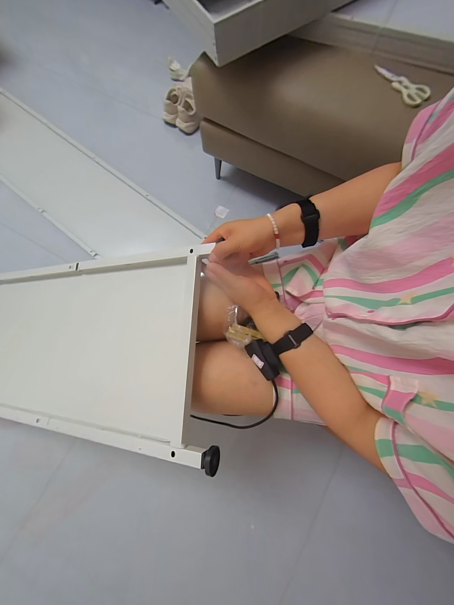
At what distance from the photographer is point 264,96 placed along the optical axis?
66.9cm

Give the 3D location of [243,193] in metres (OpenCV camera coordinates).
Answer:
(0.069, -0.468, 1.040)

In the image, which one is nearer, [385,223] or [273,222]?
[385,223]

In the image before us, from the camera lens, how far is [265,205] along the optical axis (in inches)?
40.72

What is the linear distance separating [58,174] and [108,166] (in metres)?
0.206

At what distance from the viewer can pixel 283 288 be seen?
46.4cm

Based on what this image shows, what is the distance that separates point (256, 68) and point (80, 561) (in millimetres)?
1933

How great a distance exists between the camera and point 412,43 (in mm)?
599

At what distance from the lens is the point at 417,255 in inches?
10.02

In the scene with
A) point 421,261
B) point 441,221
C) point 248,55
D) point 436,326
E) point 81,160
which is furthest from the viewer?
point 81,160

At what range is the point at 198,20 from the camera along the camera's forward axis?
1.754ft

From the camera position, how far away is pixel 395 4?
0.674 metres

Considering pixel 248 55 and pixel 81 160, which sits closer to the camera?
pixel 248 55

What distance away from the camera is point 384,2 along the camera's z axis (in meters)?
0.675

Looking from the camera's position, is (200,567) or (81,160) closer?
(200,567)

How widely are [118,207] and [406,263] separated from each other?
1070 millimetres

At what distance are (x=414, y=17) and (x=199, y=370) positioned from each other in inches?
44.20

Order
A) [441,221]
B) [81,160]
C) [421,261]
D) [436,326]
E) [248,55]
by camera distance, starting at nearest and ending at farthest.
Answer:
[436,326] → [441,221] → [421,261] → [248,55] → [81,160]

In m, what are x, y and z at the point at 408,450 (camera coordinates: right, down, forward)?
(0.190, 0.155, 0.253)

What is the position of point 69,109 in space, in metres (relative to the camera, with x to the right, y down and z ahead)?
(-0.720, -0.881, 1.103)

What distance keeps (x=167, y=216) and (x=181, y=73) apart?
81.0 cm

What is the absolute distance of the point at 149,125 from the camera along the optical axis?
1.110 meters

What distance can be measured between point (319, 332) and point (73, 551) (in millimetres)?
1485
